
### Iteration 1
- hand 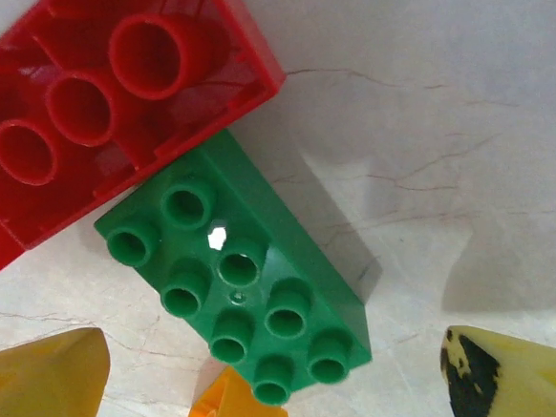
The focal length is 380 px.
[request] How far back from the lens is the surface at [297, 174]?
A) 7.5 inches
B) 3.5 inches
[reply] B)
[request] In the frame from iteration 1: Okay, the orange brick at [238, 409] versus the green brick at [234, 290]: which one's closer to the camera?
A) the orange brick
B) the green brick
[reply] B)

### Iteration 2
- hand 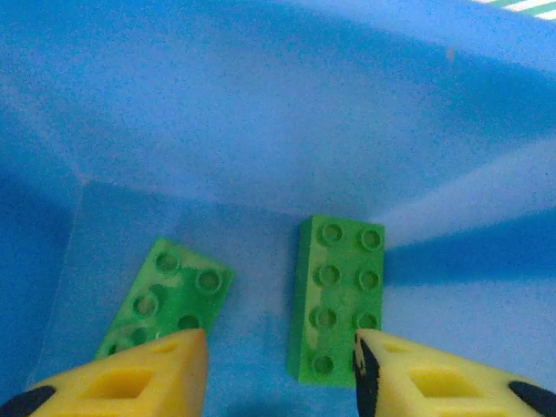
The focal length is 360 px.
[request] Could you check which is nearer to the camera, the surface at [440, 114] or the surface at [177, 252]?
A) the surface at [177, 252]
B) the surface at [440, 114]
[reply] B)
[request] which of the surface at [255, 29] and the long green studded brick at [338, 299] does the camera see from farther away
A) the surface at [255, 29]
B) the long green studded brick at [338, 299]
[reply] B)
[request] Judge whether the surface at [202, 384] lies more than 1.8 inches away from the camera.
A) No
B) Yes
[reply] B)
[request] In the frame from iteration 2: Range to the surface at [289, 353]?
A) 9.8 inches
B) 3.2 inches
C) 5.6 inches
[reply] C)
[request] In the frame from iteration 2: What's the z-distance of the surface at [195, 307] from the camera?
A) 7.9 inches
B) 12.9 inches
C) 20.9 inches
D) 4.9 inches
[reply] D)
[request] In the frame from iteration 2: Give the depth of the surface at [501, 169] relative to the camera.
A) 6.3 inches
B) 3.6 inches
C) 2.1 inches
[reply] B)
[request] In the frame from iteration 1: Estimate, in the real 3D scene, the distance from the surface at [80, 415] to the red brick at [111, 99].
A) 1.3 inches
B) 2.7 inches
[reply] B)
